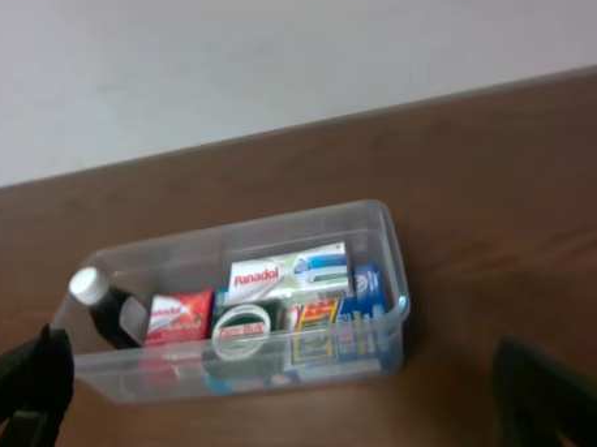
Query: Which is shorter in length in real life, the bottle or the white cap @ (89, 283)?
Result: The white cap.
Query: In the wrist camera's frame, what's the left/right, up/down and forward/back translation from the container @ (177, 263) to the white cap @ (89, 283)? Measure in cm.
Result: Left 6.8 centimeters, down 1.1 centimeters, back 6.2 centimeters.
